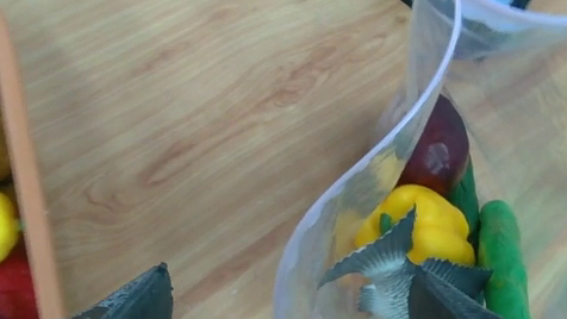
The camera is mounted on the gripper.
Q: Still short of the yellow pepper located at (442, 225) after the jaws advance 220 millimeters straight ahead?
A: no
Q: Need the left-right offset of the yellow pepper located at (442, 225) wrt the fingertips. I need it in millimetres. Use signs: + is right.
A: 98
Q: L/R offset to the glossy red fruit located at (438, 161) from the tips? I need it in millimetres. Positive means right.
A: 102
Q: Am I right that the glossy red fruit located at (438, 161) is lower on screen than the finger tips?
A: no
